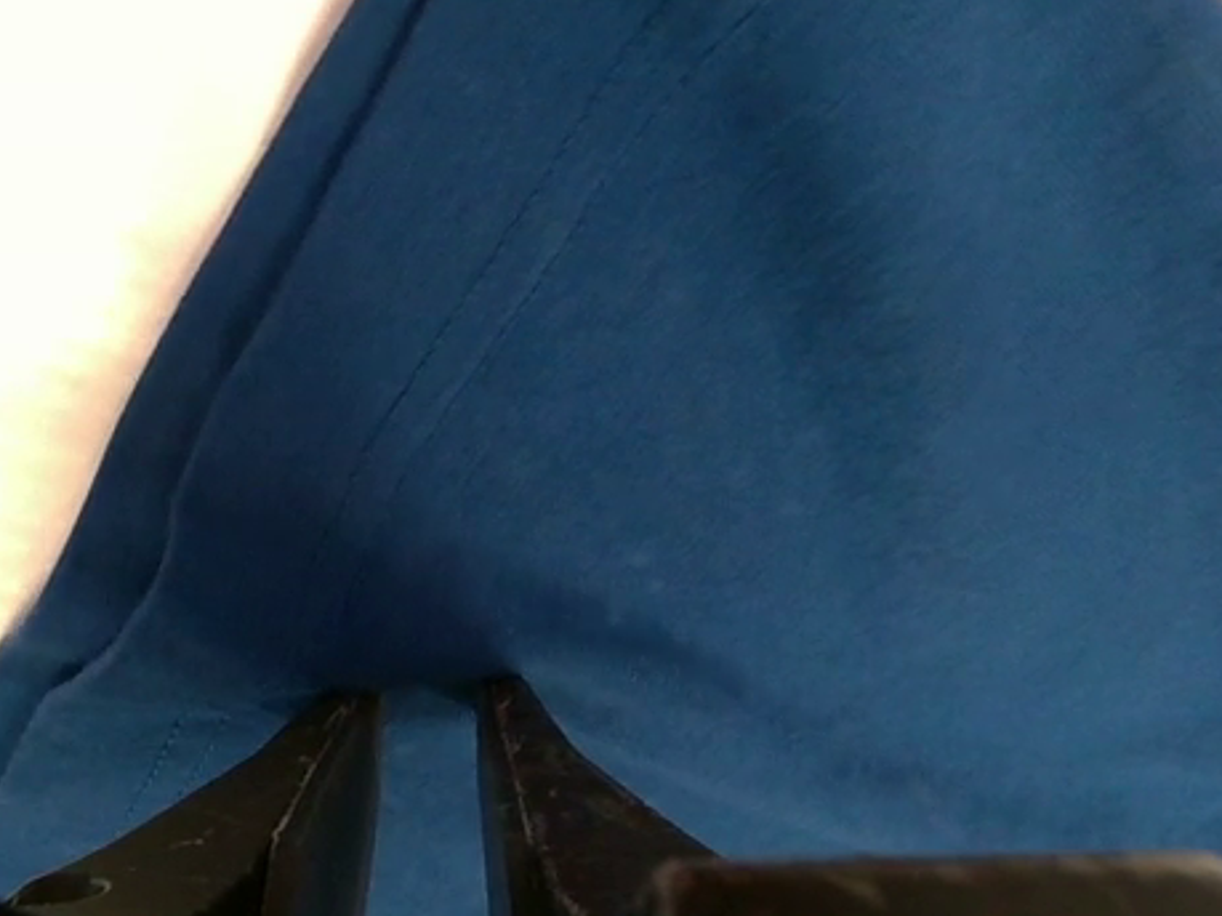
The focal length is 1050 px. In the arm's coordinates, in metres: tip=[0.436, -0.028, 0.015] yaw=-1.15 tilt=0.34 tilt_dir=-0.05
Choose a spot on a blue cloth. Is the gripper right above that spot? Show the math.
Blue cloth: at (749, 312)
Spot straight below the gripper: (421, 679)
Offset right in the image ~ 0.039 m
Offset up in the image ~ 0.054 m
Image right, in the arm's axes = (cos(yaw), sin(yaw)) = (cos(-1.15), sin(-1.15)) = (0.408, -0.913)
Image up, in the arm's axes = (-sin(yaw), cos(yaw)) = (0.913, 0.408)
Move = offset right * image right + offset up * image up = 0.039 * (0.408, -0.913) + 0.054 * (0.913, 0.408) = (0.065, -0.014) m
Goal = tip + move = (0.436, -0.028) + (0.065, -0.014) = (0.501, -0.042) m
Distance to move = sqrt(0.065**2 + (-0.014)**2) = 0.066 m
Lined up (within 0.02 m)? 0.066 >= 0.02, so no
